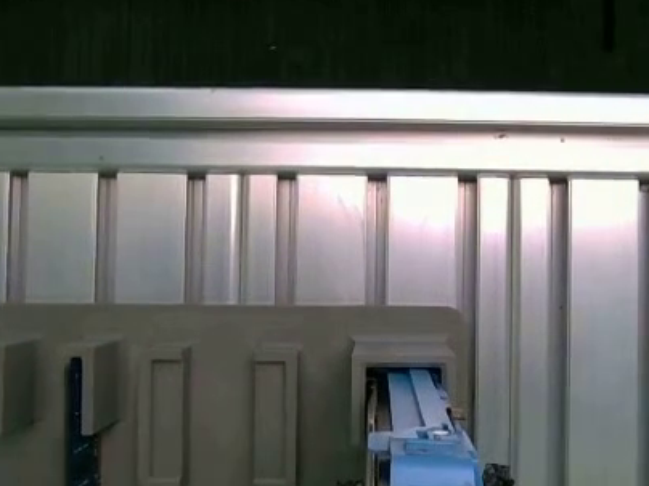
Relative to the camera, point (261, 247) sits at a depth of 11.1 inches.
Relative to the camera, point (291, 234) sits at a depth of 11.1 inches.
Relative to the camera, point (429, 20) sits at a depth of 41.8 inches.
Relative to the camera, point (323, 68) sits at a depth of 42.3 inches.
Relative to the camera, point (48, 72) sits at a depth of 44.1 inches.
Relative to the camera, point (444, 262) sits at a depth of 10.8 inches.
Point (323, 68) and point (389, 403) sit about 37.1 inches from each other.
